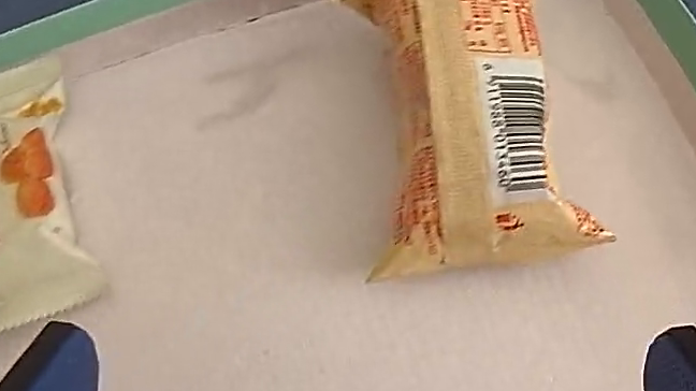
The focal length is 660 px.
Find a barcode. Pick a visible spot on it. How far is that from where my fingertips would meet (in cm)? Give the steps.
Where the fingertips would meet: at (369, 315), depth: about 12.9 cm
Barcode: at (520, 133), depth: about 16.8 cm
Forward = object depth - fingertip depth = 16.8 - 12.9 = 3.9 cm
Right of the fingertips: about 3.9 cm
Down from the fingertips: about -3.6 cm
Straight-line distance = sqrt(forward^2 + right^2 + down^2) = sqrt(3.9^2 + 3.9^2 + (-3.6)^2) = 6.6 cm
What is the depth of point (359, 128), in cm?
21.3
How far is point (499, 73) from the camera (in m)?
0.174
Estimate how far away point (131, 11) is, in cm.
20.9
